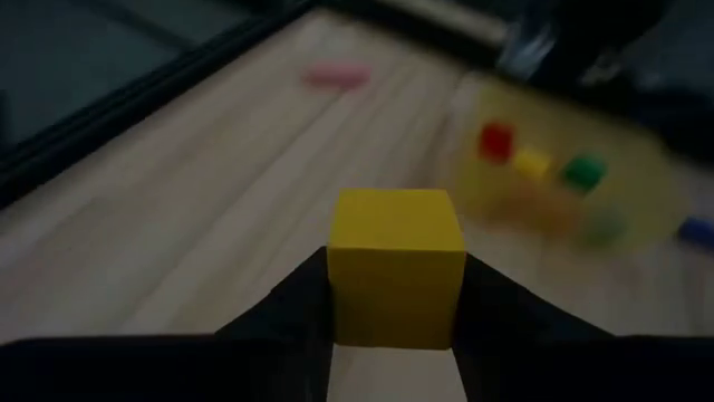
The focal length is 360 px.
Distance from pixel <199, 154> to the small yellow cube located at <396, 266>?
11.8 inches
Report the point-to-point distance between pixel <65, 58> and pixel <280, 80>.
74.0 inches
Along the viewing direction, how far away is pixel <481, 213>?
13.5 inches
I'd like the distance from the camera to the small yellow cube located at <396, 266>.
3.2 inches
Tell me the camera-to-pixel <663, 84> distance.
21.0 inches
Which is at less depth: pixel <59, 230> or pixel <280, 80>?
pixel <59, 230>
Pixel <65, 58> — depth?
65.9 inches
